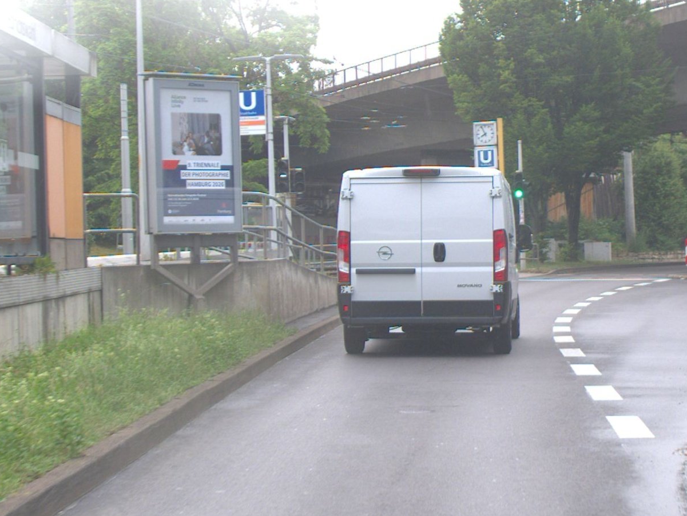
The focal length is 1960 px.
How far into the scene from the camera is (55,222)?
21271 mm

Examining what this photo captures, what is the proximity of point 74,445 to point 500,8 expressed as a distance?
52.5 m

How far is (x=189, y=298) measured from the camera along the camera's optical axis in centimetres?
2499

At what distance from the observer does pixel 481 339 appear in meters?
23.0

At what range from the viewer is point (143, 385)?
1532 cm

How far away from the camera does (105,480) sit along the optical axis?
37.7 feet

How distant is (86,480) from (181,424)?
3401mm

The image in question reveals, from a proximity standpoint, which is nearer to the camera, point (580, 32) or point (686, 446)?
point (686, 446)

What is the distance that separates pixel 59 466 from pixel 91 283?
37.9ft

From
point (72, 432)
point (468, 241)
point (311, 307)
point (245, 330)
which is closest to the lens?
point (72, 432)

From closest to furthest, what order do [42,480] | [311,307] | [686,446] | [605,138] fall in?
1. [42,480]
2. [686,446]
3. [311,307]
4. [605,138]

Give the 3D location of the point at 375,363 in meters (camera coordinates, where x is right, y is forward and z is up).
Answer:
(0.36, 21.89, -1.17)

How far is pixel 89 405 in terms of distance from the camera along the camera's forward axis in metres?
12.8

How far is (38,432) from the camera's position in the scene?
11586mm

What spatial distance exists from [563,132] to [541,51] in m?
2.69

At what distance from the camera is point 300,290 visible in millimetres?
27592

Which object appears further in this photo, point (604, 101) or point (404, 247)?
point (604, 101)

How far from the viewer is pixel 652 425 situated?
48.6 ft

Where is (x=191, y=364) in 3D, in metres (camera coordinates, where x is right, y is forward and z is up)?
(-1.31, 16.94, -0.92)

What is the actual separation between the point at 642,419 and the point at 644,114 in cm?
5276

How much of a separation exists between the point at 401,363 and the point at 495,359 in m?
1.21

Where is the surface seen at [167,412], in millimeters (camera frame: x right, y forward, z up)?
(-1318, 14647, -1149)

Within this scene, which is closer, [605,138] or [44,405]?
[44,405]
